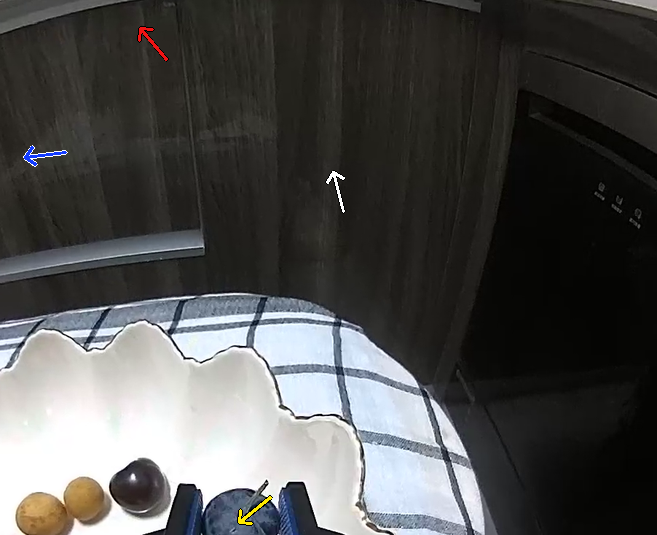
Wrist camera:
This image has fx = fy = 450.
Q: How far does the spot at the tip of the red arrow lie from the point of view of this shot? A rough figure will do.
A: 17 inches
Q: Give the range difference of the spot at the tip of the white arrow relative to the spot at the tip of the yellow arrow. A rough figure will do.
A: 19 inches
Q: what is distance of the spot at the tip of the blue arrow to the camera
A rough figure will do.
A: 18 inches
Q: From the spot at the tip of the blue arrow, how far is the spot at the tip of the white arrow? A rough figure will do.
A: 15 inches
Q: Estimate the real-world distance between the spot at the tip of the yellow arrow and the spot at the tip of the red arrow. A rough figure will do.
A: 20 inches
